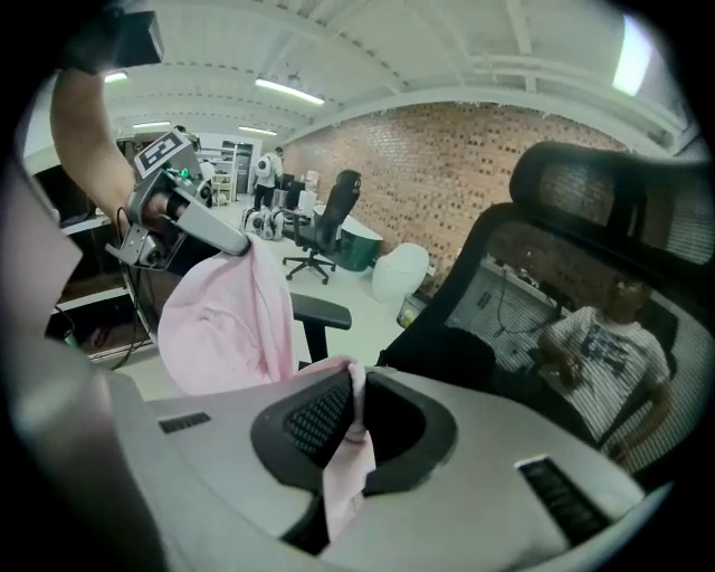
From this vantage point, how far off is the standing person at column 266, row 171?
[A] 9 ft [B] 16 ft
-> A
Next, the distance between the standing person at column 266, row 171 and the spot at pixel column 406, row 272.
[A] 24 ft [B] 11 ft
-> B
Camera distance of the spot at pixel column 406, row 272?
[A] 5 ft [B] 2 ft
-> A
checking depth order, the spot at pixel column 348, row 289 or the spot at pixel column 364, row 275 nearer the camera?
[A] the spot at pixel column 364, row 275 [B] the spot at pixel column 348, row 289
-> B
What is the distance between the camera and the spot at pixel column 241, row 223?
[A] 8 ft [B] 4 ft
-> A
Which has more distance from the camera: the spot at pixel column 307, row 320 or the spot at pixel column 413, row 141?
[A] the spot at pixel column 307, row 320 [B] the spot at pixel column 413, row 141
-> B
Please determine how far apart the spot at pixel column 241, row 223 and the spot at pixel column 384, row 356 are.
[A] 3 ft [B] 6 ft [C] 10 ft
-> C
